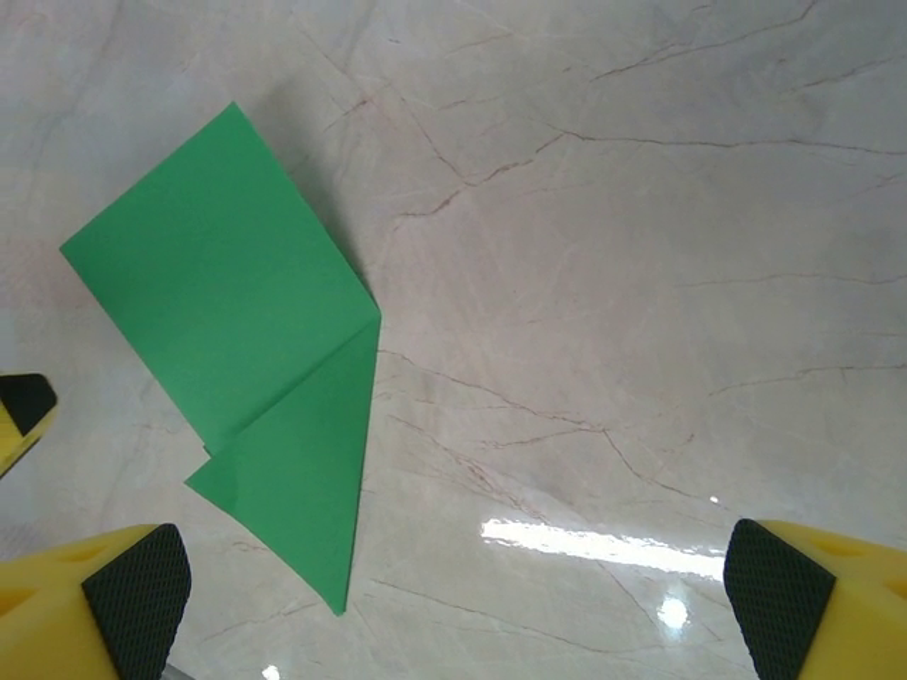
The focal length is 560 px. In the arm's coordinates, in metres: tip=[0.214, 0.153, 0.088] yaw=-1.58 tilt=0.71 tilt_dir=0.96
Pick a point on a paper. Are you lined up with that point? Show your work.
Paper: at (209, 262)
Going straight down, the gripper lands at: (620, 444)
Gap right in the image ≈ -0.148 m
Gap up in the image ≈ 0.058 m
Image right, in the arm's axes = (cos(yaw), sin(yaw)) = (cos(-1.58), sin(-1.58)) = (-0.009, -1.000)
Image up, in the arm's axes = (-sin(yaw), cos(yaw)) = (1.000, -0.009)
Move = gap right · image right + gap up · image up = -0.148 · (-0.009, -1.000) + 0.058 · (1.000, -0.009) = (0.059, 0.147) m
New position = tip + move = (0.214, 0.153) + (0.059, 0.147) = (0.273, 0.300) m
Length of the move = √(0.059² + 0.147²) = 0.158 m
Lined up (within 0.02 m)? 0.158 ≥ 0.02, so no
